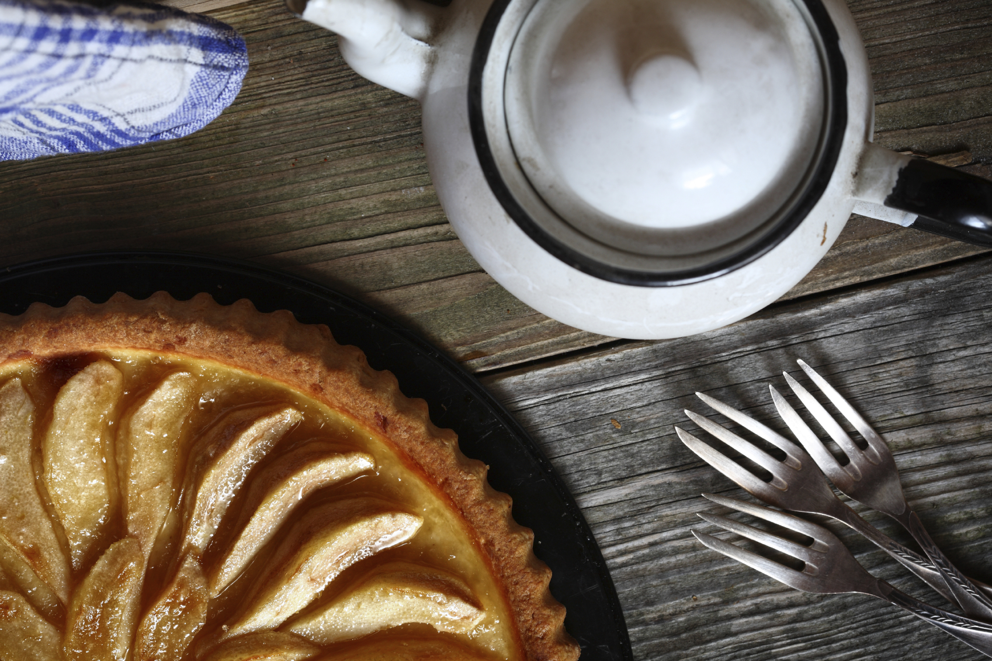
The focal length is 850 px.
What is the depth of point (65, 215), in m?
0.31
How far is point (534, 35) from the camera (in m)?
0.22
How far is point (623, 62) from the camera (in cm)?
20.6
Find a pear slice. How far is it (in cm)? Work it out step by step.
Position in the image: (82, 457)
Endpoints: (75, 568), (89, 364)
Apparent span = √((89 - 75)² + (568 - 364)²) = 204 px
True span ≈ 6.5 cm
Distance from the camera = focal length × true span / apparent span = 850 × 6.5 / 204 = 27.1 cm
